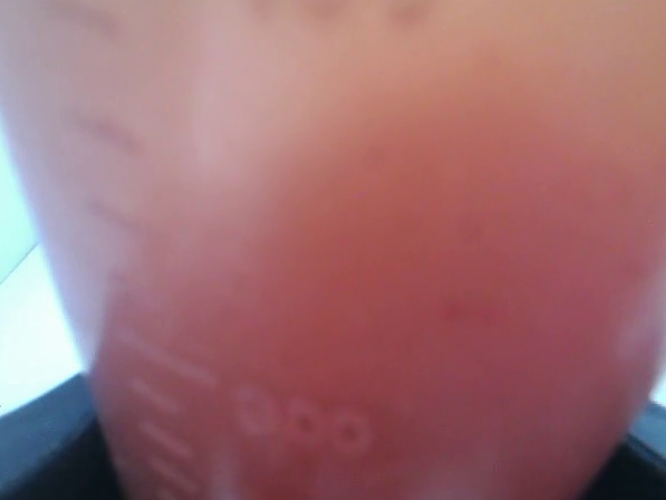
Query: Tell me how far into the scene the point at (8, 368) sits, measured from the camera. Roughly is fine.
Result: 45 cm
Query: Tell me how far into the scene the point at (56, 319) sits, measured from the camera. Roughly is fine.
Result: 46 cm
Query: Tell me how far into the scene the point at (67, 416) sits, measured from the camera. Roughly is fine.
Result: 8 cm
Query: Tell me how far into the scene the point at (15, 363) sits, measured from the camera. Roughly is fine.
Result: 45 cm
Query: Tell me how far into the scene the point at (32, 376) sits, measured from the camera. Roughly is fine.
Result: 43 cm
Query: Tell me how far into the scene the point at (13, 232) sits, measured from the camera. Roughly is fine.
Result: 48 cm
